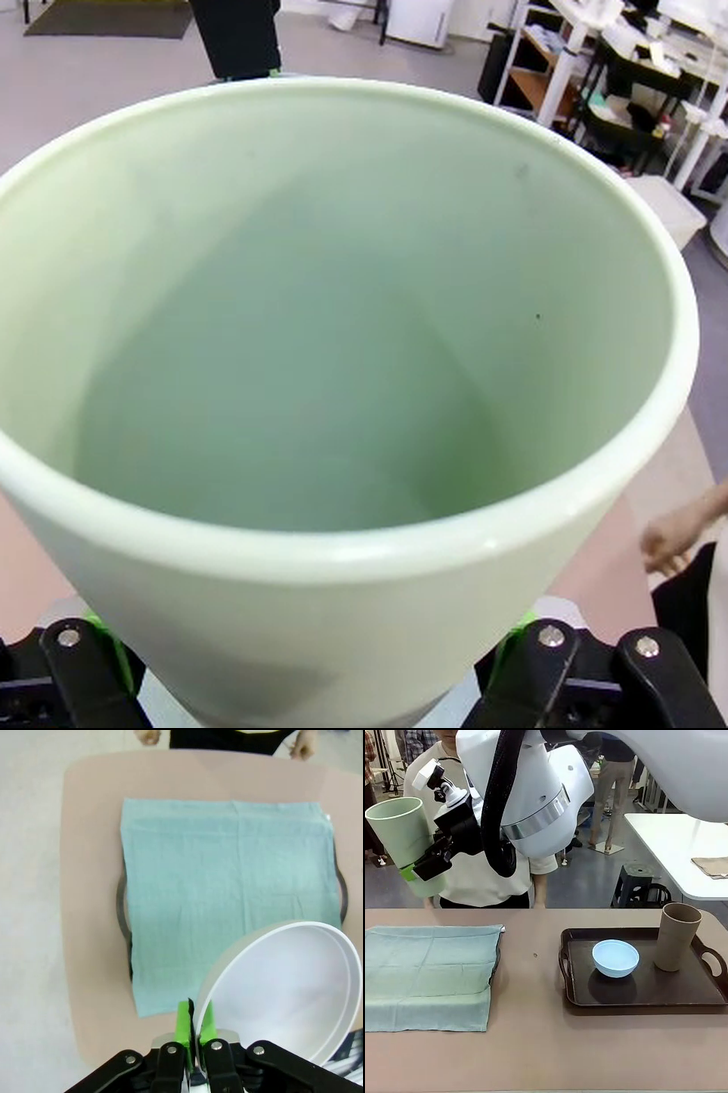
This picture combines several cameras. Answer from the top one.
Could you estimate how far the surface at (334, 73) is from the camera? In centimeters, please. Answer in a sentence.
The depth of the surface at (334, 73) is 291.9cm.
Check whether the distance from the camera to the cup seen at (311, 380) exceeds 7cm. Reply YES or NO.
YES
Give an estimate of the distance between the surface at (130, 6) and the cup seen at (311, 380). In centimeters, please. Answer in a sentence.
The actual distance between the surface at (130, 6) and the cup seen at (311, 380) is close to 387.3cm.
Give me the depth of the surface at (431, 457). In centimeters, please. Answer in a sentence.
By my estimate, the surface at (431, 457) is 13.8cm from the camera.
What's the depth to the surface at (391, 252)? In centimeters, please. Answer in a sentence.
Seen from the camera, the surface at (391, 252) lies at a depth of 12.1cm.
